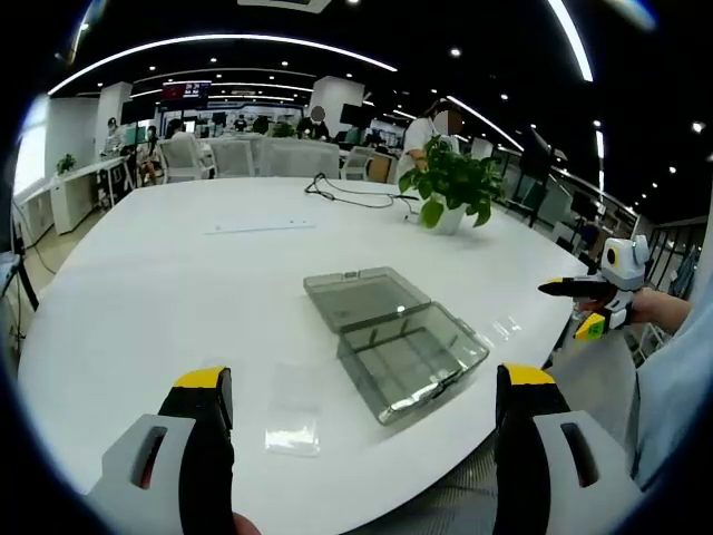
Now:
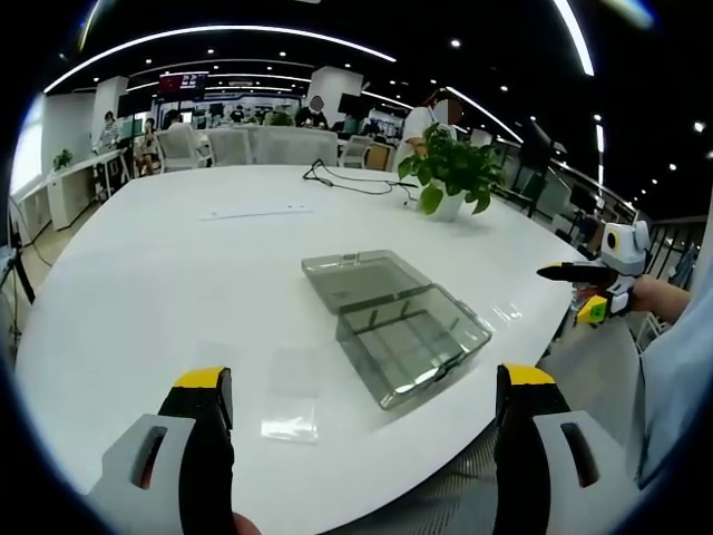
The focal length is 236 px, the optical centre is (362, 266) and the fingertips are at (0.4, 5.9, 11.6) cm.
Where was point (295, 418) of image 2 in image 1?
[297, 431]
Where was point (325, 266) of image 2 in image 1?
[327, 284]
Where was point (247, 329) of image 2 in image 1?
[250, 344]
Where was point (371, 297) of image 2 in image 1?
[372, 316]
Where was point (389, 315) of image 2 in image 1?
[389, 333]
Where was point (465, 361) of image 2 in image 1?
[462, 378]
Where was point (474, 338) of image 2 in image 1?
[472, 353]
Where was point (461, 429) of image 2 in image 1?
[459, 442]
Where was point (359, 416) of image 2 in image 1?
[358, 431]
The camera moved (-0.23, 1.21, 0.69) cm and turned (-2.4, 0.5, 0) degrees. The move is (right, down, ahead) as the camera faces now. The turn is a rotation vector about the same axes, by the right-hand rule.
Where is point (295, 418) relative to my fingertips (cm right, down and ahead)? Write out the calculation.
Match in image 1: (297, 431)
Lens distortion: too large to triangulate
Depth ≈ 17.5 cm
Right of the camera ≈ -6.1 cm
Down from the camera ≈ 13.8 cm
From the fingertips = (right, down, depth) - fingertips = (-6.1, 13.8, 17.5) - (0.4, 5.9, 11.6) = (-6.5, 7.9, 5.9) cm
Is that point where the fingertips would close? no
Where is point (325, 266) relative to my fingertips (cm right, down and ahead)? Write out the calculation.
Match in image 1: (327, 284)
Lens distortion: small
With the camera's turn undone = (327, 284) rotated by (2.4, -0.5, 0) degrees = (325, 274)
Shift in y = 274 - 266 = 8 px, too small to triangulate
Depth ≈ 34.2 cm
Right of the camera = (x - centre x) × depth / focal length = (325 - 362) × 34.2 / 236 = -5.4 cm
Down from the camera = (y - centre y) × depth / focal length = (266 - 266) × 34.2 / 236 = 0.0 cm
From the fingertips = (right, down, depth) - fingertips = (-5.4, 0.0, 34.2) - (0.4, 5.9, 11.6) = (-5.8, -5.9, 22.6) cm
Is that point where the fingertips would close? no
